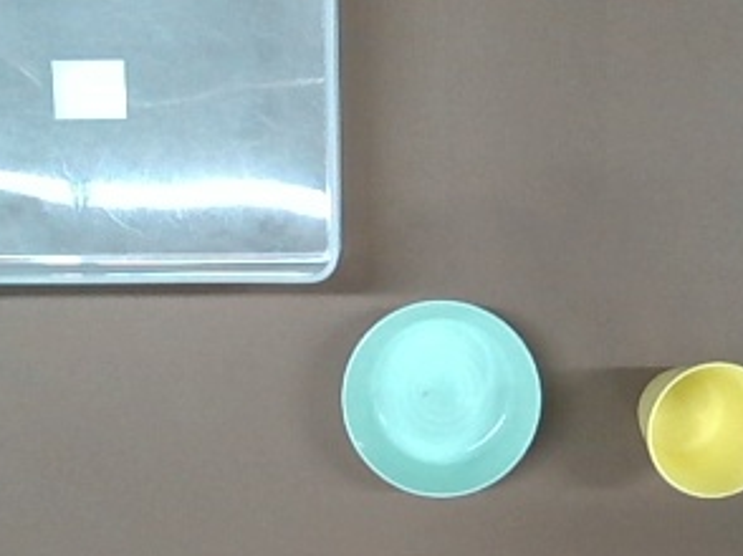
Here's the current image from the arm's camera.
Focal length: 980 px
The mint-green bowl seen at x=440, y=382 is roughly 121 mm across.
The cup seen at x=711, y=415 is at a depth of 620 mm.
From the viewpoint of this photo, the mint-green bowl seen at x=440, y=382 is 630 mm away.
